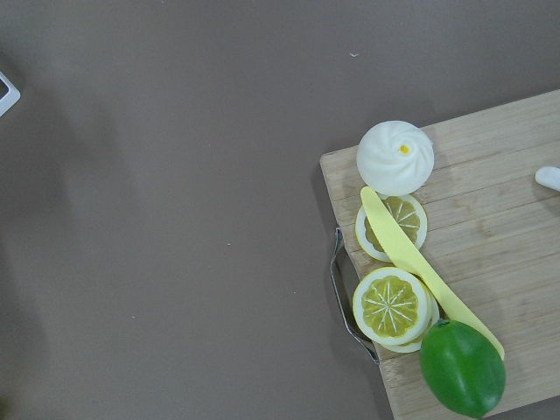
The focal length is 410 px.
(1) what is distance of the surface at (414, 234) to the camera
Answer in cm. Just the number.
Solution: 33.2
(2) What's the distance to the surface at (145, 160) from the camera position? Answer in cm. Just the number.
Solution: 35.6
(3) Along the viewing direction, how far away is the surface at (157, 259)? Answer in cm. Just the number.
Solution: 34.8
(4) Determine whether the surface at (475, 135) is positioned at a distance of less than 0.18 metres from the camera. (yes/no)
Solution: no
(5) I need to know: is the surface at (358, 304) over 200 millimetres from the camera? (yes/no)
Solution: yes
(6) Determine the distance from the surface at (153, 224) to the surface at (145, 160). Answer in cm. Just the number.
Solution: 5.7
